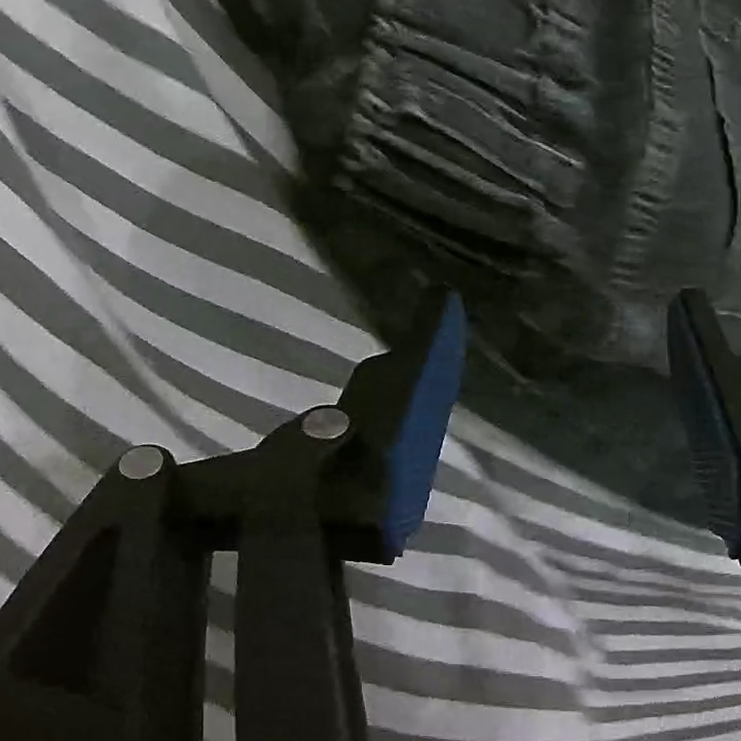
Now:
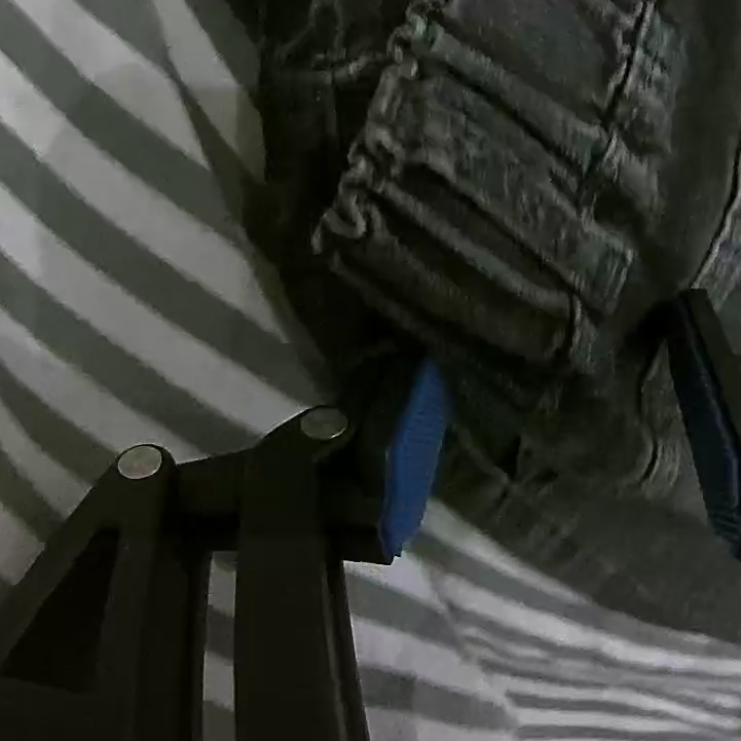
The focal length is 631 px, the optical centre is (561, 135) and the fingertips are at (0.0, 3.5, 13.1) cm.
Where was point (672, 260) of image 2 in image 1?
[616, 165]
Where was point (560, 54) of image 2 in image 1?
[490, 26]
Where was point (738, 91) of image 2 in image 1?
[641, 30]
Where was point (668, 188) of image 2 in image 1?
[602, 111]
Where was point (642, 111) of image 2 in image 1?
[564, 56]
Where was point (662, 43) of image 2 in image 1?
[571, 5]
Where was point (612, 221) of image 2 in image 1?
[559, 141]
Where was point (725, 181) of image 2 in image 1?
[643, 98]
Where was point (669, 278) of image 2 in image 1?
[614, 177]
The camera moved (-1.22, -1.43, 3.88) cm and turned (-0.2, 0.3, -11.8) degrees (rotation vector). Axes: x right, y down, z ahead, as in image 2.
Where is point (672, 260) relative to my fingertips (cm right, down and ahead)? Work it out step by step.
Match in image 1: (616, 165)
Lens distortion: small
With the camera's turn undone = (616, 165) rotated by (0.2, -0.3, 11.8) degrees = (606, 173)
Shift in y = 173 − 260 = -87 px
Pixels from centre = 173 − 135 = 38 px
Depth = (focal length × move down − pixels from centre × move ahead) / shift = (631 × (-1.43) − 38 × 3.88) / (-87) = (-902.33 − 147.44) / (-87) = -1049.77 / (-87) = 12.1 cm
Right of the camera = (x − centre x) × depth / focal length = (672 − 561) × 12.1 / 631 = 2.1 cm
Down from the camera = (y − centre y) × depth / focal length = (260 − 135) × 12.1 / 631 = 2.4 cm
From the fingertips = (right, down, depth) − fingertips = (2.1, 2.4, 12.1) − (0.0, 3.5, 13.1) = (2.1, -1.1, -1.0) cm
Would closing now pinch that exact spot? maybe
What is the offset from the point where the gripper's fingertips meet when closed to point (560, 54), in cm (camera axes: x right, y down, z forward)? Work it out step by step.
Match in image 1: (490, 26)
Lens distortion: small
With the camera's turn undone = (490, 26) rotated by (0.2, -0.3, 11.8) degrees = (511, 11)
Shift in x = 511 − 560 = -49 px
Pixels from centre = 511 − 561 = -50 px
Depth = (focal length × move right − pixels from centre × move ahead) / shift = (631 × (-1.22) − (-50) × 3.88) / (-49) = (-769.82 − (-194)) / (-49) = -575.82 / (-49) = 11.8 cm
Right of the camera = (x − centre x) × depth / focal length = (560 − 561) × 11.8 / 631 = 0.0 cm
Down from the camera = (y − centre y) × depth / focal length = (54 − 135) × 11.8 / 631 = -1.5 cm
From the fingertips = (right, down, depth) − fingertips = (0.0, -1.5, 11.8) − (0.0, 3.5, 13.1) = (0.0, -5.0, -1.3) cm
Would closing now pinch that exact spot? no
